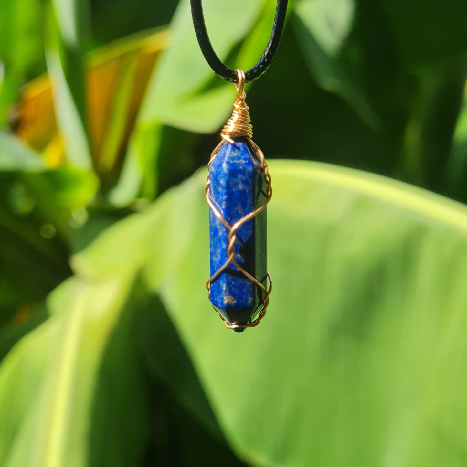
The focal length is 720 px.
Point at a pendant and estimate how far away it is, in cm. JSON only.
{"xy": [238, 222], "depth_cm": 12.0}
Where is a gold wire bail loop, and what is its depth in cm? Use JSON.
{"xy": [238, 114], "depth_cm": 12.3}
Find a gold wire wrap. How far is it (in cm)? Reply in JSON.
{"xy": [226, 133], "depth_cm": 12.3}
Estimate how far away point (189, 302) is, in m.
0.154
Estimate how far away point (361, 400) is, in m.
0.140
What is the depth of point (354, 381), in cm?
14.1
